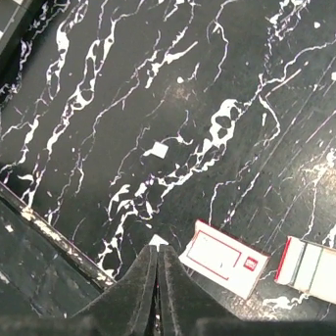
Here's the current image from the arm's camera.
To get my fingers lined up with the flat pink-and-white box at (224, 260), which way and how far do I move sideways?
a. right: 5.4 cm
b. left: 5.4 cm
a
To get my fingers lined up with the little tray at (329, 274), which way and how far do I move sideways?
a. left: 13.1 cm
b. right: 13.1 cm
b
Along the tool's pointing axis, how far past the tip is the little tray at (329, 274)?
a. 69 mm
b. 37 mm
a
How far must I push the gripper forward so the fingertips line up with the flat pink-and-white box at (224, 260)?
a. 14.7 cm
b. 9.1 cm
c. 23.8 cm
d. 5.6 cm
b
